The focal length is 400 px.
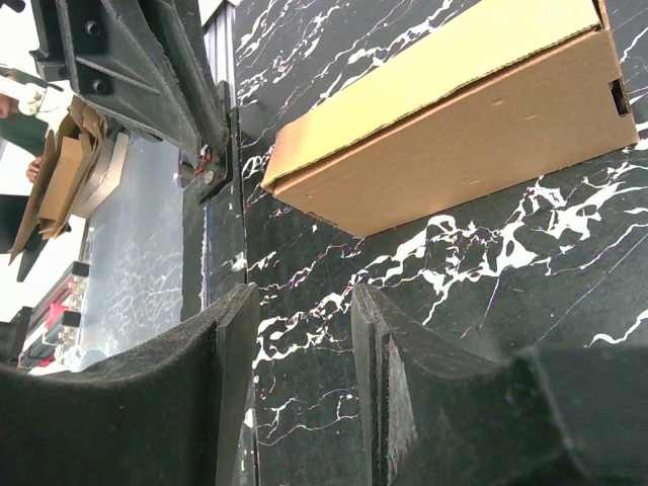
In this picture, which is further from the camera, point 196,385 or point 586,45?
point 586,45

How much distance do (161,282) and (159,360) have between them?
1.656 feet

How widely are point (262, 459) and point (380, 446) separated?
25.4 cm

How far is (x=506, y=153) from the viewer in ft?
0.690

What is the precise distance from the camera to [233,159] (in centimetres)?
51.2

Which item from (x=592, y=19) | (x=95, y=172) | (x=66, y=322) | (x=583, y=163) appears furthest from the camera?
(x=95, y=172)

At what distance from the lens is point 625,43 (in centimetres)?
22.1

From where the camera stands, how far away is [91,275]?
78.5 centimetres

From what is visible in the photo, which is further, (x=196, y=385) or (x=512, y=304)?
(x=512, y=304)

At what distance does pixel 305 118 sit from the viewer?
24.7cm

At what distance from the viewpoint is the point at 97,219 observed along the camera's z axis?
0.868 m

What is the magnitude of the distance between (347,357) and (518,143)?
17.9 cm

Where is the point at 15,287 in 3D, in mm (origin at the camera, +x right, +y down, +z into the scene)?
(-1049, 137, 1336)

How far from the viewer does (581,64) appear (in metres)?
0.155

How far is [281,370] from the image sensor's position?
1.085 ft

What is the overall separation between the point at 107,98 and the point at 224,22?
0.556 m

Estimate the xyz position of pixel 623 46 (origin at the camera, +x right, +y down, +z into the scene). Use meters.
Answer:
(0.167, -0.113, 0.221)

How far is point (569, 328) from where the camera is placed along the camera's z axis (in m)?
0.199

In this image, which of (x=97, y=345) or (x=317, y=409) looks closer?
(x=317, y=409)

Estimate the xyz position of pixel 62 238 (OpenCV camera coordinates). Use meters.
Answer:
(-0.709, -0.022, 1.065)

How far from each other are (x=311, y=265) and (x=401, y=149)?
0.161m

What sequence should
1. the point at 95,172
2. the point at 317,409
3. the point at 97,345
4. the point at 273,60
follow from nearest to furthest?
the point at 317,409 → the point at 273,60 → the point at 97,345 → the point at 95,172

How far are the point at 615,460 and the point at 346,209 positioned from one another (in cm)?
23.6
